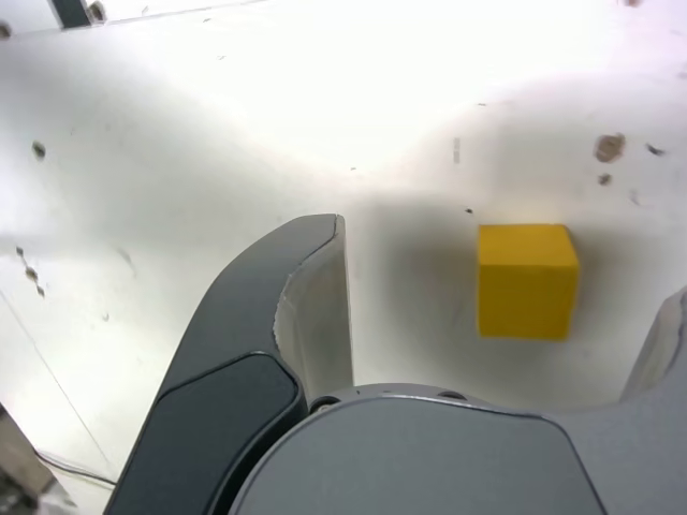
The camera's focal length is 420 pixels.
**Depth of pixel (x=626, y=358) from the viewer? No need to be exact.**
It's roughly 230 millimetres from the lens.

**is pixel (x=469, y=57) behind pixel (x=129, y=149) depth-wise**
nope

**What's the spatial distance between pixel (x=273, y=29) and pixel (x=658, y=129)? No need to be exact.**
About 172 millimetres, straight-line.

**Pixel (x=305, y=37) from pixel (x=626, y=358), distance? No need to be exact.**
The distance is about 238 millimetres.

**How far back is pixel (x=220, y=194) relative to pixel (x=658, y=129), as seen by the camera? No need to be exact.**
73 millimetres farther.

